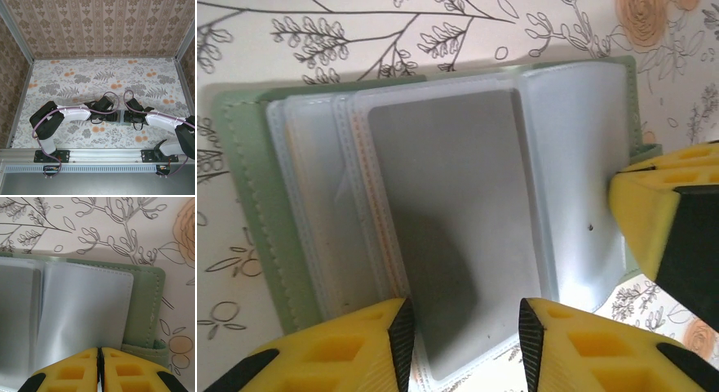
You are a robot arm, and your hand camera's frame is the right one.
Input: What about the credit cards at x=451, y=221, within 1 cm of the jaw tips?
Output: Nope
